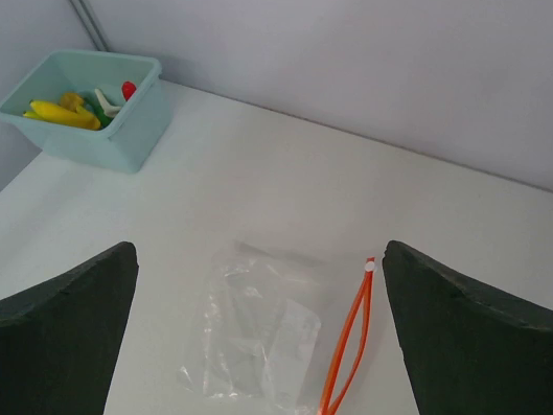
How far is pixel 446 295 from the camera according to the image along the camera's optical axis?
100 mm

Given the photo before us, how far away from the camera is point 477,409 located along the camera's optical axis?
8.7 cm

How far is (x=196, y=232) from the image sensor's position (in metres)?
0.724

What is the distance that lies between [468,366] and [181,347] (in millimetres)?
583

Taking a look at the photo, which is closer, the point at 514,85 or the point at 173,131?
the point at 514,85

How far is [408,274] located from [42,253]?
2.579ft

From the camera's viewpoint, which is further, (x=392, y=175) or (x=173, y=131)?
(x=173, y=131)

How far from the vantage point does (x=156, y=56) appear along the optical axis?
0.949 meters

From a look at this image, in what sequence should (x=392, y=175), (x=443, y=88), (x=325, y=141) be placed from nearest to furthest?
(x=443, y=88), (x=392, y=175), (x=325, y=141)

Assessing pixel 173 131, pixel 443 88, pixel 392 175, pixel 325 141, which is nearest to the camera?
pixel 443 88

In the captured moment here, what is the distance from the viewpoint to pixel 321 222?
2.303ft

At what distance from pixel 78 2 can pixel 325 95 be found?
61.3 cm

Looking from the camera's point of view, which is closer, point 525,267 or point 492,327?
point 492,327

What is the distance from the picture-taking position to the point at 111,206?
0.784 meters

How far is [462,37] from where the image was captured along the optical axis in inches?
21.90

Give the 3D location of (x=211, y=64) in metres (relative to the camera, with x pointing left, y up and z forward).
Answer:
(0.140, 0.309, 0.871)

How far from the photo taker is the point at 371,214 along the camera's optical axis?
0.697m

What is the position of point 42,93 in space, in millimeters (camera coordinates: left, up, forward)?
(503, 244, 851)

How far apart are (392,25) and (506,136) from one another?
0.254 meters

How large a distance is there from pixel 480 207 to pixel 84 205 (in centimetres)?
72.5

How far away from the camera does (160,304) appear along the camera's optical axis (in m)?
0.657

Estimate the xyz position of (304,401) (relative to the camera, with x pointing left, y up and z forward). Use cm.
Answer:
(-3.3, -22.7, 47.9)

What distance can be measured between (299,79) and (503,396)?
75.4cm
